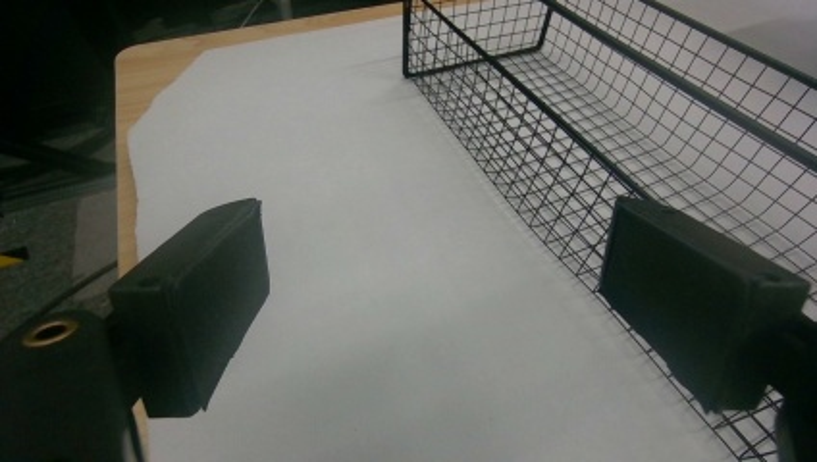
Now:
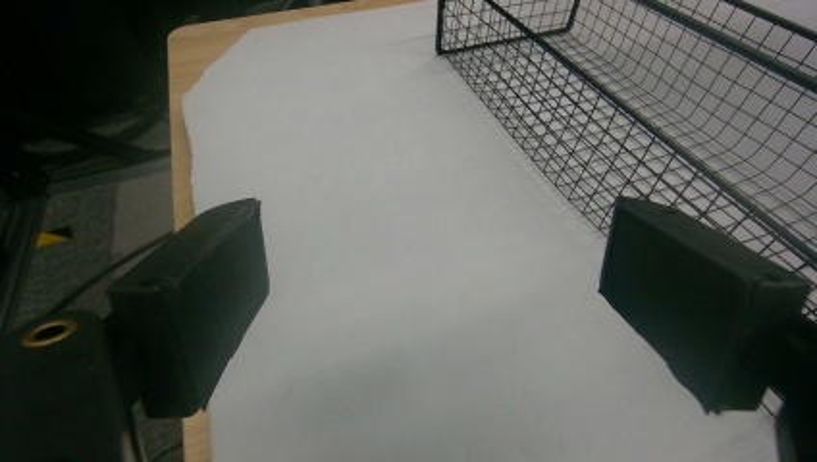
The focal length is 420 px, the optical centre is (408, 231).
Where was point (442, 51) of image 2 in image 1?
[409, 74]
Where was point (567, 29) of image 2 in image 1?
[538, 48]
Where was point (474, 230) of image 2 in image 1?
[445, 279]
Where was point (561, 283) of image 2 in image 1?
[538, 339]
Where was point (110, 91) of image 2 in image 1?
[67, 101]
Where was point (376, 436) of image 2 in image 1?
out of view
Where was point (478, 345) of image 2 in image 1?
[450, 417]
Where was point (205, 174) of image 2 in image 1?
[151, 221]
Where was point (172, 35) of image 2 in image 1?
[121, 56]
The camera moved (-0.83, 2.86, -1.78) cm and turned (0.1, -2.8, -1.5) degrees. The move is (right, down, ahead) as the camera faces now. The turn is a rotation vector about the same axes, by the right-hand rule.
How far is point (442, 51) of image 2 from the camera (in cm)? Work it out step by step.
Match in image 1: (409, 74)
Lens distortion: small
With the camera's turn undone = (409, 74) rotated by (-0.1, 2.8, 1.5) degrees = (434, 75)
Disparity in y = 75 − 51 = 24 px
Pixels from centre = 75 − 231 = -156 px
Depth = (focal length × move down − pixels from centre × move ahead) ÷ disparity = (420 × 2.86 − (-156) × (-1.78)) ÷ 24 = (1201.2 − 277.68) ÷ 24 = 923.52 ÷ 24 = 38.5 cm
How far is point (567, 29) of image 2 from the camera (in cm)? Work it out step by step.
Match in image 1: (538, 48)
Lens distortion: small
With the camera's turn undone = (538, 48) rotated by (-0.1, 2.8, 1.5) degrees = (566, 50)
Disparity in y = 50 − 29 = 21 px
Pixels from centre = 50 − 231 = -181 px
Depth = (focal length × move down − pixels from centre × move ahead) ÷ disparity = (420 × 2.86 − (-181) × (-1.78)) ÷ 21 = (1201.2 − 322.18) ÷ 21 = 879.02 ÷ 21 = 41.9 cm
